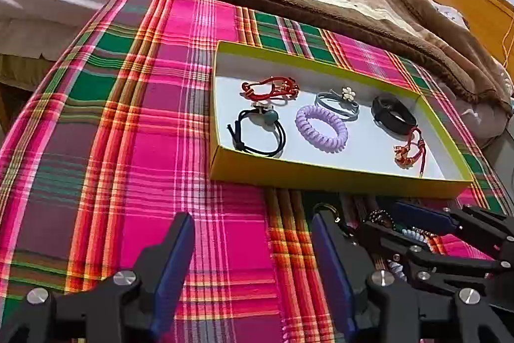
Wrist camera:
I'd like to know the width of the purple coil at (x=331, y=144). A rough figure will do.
5 cm

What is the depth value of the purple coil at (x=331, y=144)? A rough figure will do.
27 cm

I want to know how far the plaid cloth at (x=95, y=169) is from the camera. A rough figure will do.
19 cm

